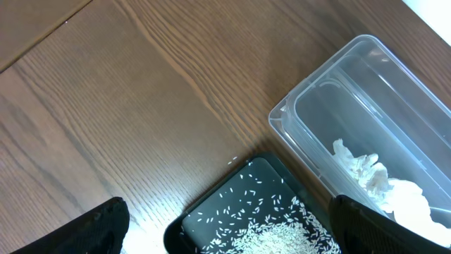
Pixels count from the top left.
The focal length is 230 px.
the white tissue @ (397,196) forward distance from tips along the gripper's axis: 0.158 metres
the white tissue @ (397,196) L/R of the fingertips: Right
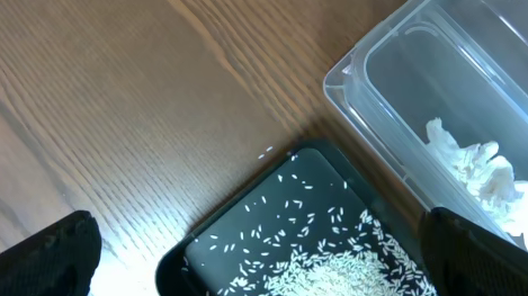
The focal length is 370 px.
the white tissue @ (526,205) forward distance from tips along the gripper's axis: 0.159 metres
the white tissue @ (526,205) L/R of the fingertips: Right
